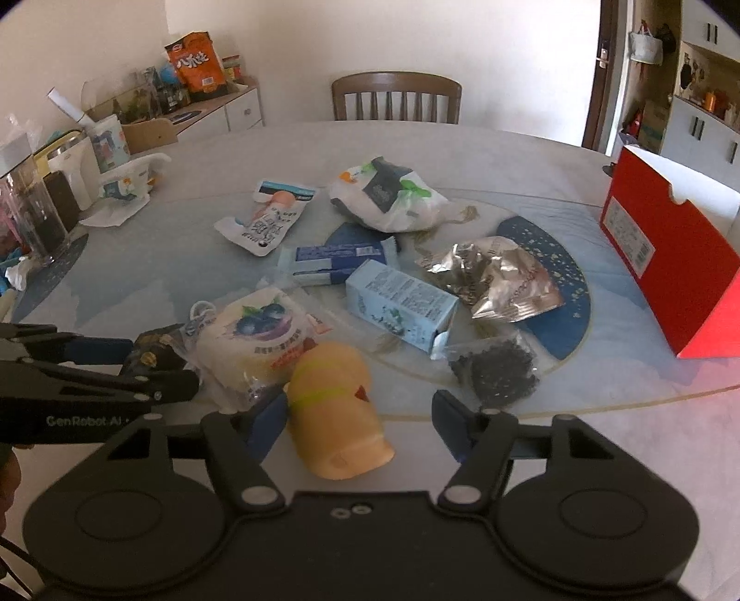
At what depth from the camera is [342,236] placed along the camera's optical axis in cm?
30.6

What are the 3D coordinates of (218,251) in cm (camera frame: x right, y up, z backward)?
(-13.4, 6.1, -30.2)

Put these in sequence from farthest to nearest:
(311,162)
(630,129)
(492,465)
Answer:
1. (630,129)
2. (311,162)
3. (492,465)

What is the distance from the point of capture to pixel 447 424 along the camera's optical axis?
110 mm

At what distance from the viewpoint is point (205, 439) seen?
0.078 metres

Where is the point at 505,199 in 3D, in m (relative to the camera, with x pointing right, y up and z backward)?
(0.164, 0.134, -0.353)

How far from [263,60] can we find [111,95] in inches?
21.85

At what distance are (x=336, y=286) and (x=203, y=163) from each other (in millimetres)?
394

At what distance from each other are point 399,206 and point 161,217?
29.3 cm

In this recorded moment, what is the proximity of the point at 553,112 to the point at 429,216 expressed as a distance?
1162 millimetres

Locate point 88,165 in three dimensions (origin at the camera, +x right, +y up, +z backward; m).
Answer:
(-0.454, 0.252, -0.398)

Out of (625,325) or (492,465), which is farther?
(625,325)

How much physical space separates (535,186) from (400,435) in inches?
14.49

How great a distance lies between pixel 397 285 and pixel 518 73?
1195mm

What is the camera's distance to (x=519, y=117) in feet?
3.345

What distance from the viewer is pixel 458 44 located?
852 millimetres

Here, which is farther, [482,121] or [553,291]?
[482,121]

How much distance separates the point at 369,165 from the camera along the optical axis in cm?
30.3

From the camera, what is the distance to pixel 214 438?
76 millimetres

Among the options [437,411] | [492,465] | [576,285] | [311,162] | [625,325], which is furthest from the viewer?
[311,162]

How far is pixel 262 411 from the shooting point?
0.104 m

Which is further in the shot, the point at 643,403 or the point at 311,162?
the point at 311,162

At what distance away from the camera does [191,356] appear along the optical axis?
0.614 feet
